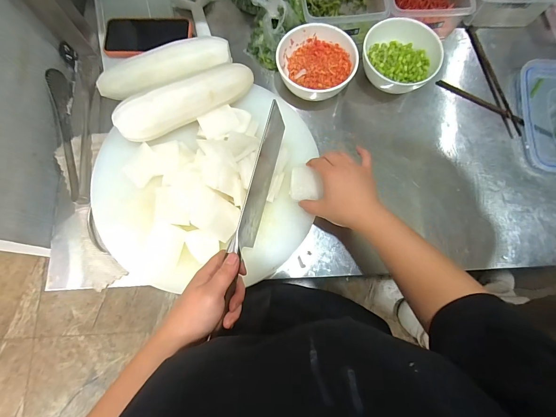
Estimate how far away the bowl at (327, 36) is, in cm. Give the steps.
Endpoints: (275, 62), (358, 62)
Physical span ~ 14.9 cm
Span in pixels = 358 - 275 = 83 px
Focal length ~ 300 px
Distance from the camera = focal length * physical span / span in pixels = 300 * 14.9 / 83 = 53.9 cm
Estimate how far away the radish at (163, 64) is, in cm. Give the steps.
Endpoints: (97, 88), (228, 42)
Physical span ~ 24.9 cm
Span in pixels = sqrt((228 - 97)**2 + (88 - 42)**2) = 139 px
Distance from the camera = focal length * physical span / span in pixels = 300 * 24.9 / 139 = 53.7 cm
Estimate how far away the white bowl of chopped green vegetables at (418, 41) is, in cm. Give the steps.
Endpoints: (362, 55), (444, 55)
Physical span ~ 14.8 cm
Span in pixels = 444 - 362 = 82 px
Distance from the camera = focal length * physical span / span in pixels = 300 * 14.8 / 82 = 54.1 cm
